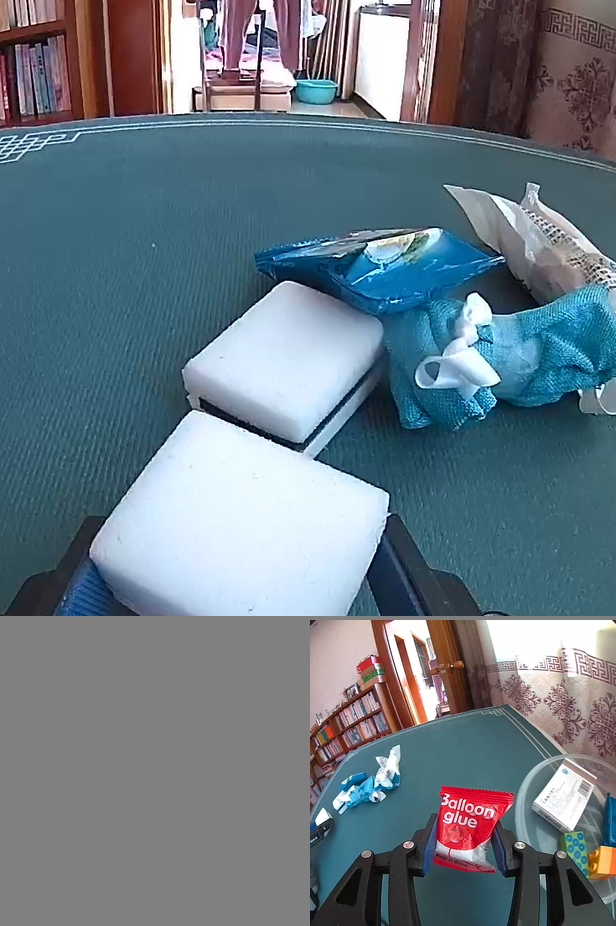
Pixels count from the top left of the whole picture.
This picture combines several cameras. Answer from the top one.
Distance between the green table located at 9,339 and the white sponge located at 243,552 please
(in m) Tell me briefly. My estimate is 0.161 m.
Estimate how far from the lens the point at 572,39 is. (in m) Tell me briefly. 0.754 m or so.
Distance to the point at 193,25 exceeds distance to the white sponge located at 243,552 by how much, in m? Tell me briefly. The point at 193,25 is 2.564 m farther back.
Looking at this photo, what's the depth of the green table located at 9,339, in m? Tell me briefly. 0.197 m.
